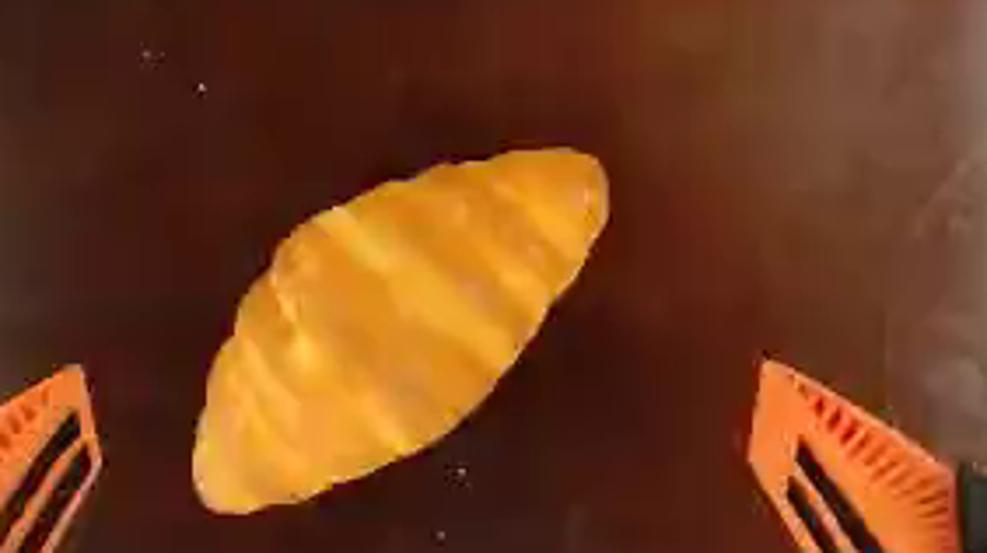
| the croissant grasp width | 6.5 centimetres |
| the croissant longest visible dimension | 11.8 centimetres |
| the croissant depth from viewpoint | 20.7 centimetres |
